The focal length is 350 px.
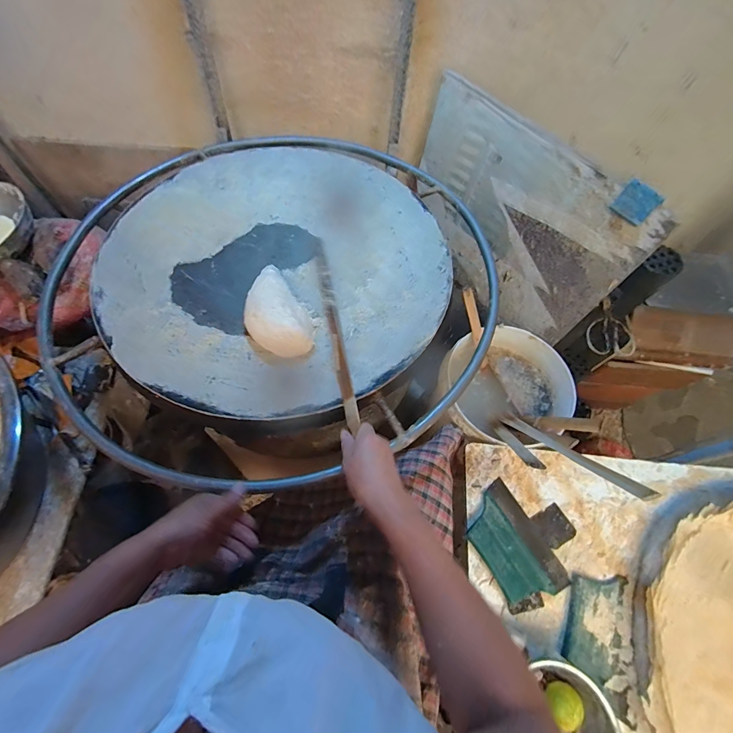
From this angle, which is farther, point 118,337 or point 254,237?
point 254,237

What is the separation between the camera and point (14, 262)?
0.72m

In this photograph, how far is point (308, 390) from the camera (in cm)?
53.4

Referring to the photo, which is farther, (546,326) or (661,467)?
(546,326)

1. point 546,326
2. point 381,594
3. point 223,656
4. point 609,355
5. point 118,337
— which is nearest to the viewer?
point 223,656

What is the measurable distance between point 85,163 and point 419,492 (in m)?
1.31

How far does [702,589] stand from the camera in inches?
22.49

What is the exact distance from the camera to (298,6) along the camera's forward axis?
2.398 ft

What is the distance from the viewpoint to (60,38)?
2.668 ft

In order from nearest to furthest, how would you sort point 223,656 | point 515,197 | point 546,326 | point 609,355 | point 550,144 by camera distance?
point 223,656 → point 550,144 → point 515,197 → point 546,326 → point 609,355

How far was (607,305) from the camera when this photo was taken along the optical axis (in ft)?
2.73

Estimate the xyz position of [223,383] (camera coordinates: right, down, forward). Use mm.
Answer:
(-219, 26, 535)

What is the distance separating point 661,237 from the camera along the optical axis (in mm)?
639

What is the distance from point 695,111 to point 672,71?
23.9 centimetres

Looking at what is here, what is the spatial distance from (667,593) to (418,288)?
2.125ft

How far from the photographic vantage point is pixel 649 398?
1.44 meters

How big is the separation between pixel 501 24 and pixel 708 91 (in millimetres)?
638

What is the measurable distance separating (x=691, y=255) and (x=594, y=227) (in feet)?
2.50

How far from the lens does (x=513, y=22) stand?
2.442ft

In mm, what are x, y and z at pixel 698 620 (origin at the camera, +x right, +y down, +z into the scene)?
(530, 405, 557)

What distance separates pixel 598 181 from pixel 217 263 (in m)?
0.75

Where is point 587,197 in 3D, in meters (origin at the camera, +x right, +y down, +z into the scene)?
(0.450, -0.344, 0.712)
